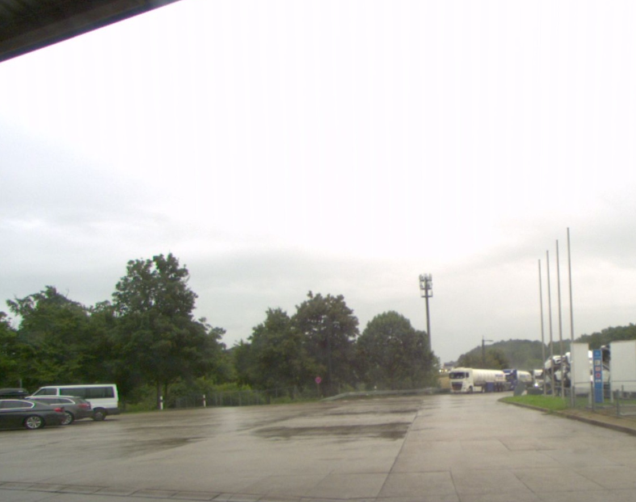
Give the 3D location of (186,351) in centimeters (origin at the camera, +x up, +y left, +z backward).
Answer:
(-821, 1030, -4498)

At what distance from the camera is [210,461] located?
11873mm

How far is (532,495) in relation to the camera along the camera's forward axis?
20.4 feet

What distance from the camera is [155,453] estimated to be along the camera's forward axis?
1370 cm

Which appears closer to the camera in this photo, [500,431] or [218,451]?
[218,451]

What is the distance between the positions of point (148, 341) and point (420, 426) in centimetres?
3131

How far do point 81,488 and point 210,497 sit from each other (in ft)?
9.12

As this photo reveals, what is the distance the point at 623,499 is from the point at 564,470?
2.35m

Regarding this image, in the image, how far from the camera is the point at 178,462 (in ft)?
39.6

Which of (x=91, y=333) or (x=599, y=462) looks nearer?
(x=599, y=462)

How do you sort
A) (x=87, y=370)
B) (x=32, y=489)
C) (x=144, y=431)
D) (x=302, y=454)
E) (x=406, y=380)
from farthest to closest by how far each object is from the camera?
(x=406, y=380) → (x=87, y=370) → (x=144, y=431) → (x=302, y=454) → (x=32, y=489)

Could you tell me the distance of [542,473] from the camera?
25.3ft

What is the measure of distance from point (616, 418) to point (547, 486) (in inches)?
370

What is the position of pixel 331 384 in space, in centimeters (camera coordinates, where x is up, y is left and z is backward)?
(-1513, -142, -5975)

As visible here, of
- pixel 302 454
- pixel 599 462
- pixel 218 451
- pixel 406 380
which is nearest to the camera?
pixel 599 462

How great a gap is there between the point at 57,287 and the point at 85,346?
153ft

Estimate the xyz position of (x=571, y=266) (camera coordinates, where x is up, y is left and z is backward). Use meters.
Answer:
(-0.43, -13.97, -27.20)

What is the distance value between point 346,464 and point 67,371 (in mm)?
38615

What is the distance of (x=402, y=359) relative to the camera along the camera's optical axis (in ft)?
216

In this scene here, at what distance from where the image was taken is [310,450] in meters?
12.9

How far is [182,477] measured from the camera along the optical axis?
32.0 feet

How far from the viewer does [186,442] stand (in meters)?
16.4

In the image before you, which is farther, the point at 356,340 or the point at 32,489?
the point at 356,340
